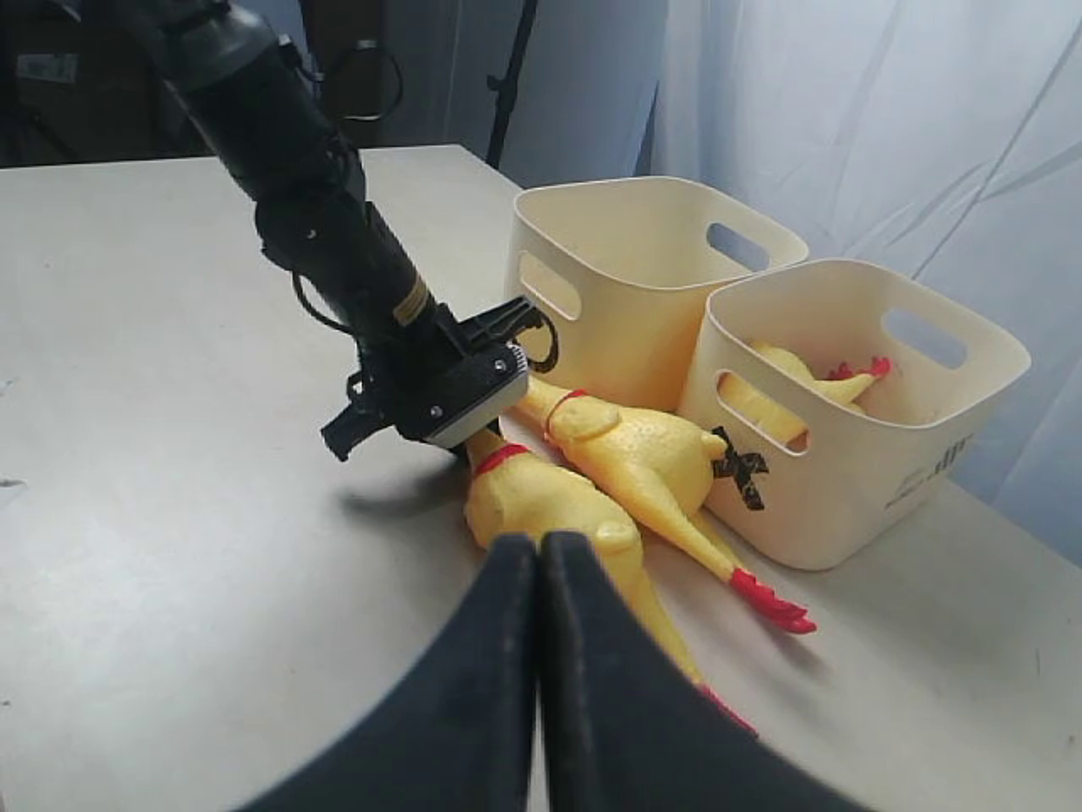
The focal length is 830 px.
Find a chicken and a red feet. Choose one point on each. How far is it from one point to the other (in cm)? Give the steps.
Chicken: at (648, 457), depth ~ 54.8 cm
Red feet: at (786, 616), depth ~ 49.8 cm
Difference across the image ~ 11.6 cm
Depth difference = 54.8 - 49.8 = 5.0 cm
Straight-line distance = sqrt(difference across the image**2 + depth difference**2) = sqrt(11.6**2 + 5.0**2) = 12.6 cm
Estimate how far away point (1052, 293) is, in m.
0.753
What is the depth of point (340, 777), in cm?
6.3
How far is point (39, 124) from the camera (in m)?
1.509
